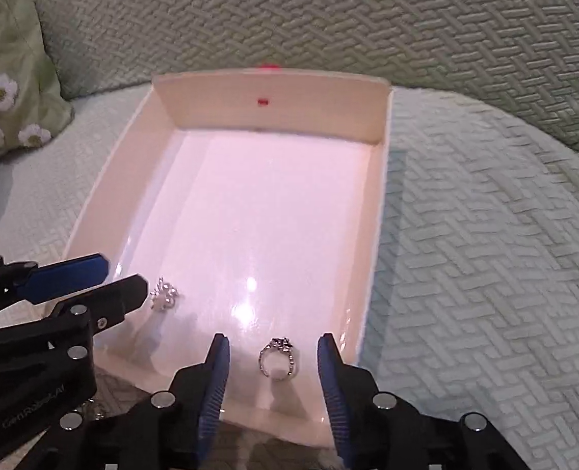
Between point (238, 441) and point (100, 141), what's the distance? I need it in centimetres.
28.0
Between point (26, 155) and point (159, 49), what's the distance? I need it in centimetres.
21.4
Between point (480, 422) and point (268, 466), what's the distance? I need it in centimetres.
12.8
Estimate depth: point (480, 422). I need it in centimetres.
6.0
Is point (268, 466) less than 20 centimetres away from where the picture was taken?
yep
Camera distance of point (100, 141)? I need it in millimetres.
254
